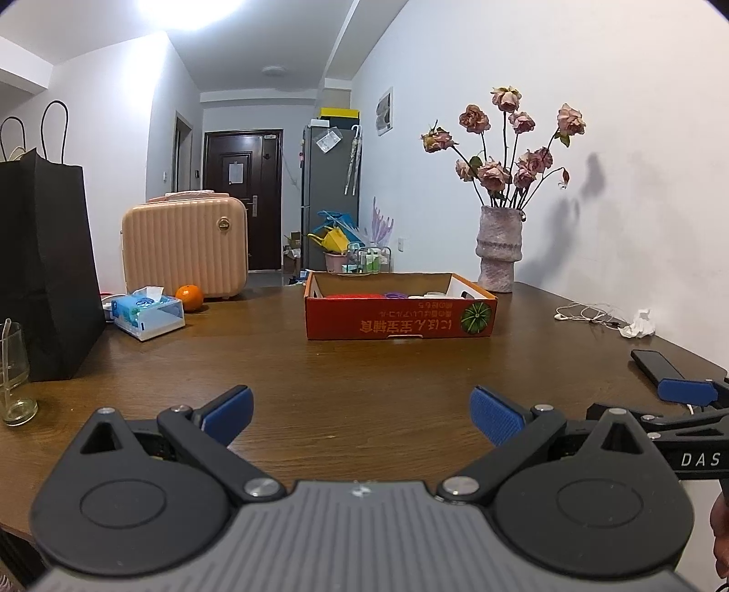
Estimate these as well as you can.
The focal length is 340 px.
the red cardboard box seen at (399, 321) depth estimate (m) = 0.543
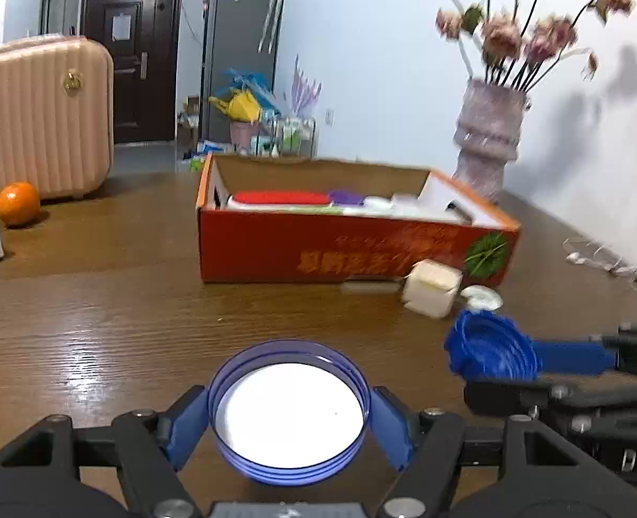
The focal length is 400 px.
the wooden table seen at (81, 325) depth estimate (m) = 0.263
